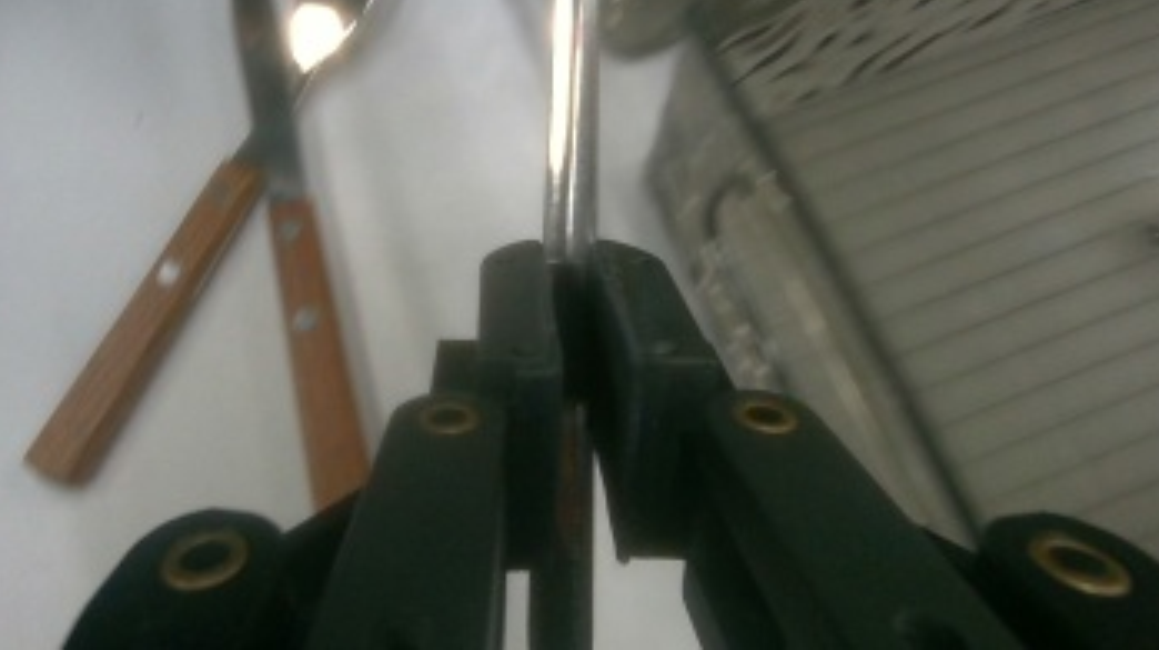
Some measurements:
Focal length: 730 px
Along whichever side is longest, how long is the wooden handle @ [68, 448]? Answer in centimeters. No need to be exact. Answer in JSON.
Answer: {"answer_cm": 10}
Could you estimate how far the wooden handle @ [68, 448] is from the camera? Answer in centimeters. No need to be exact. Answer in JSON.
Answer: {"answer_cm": 19}
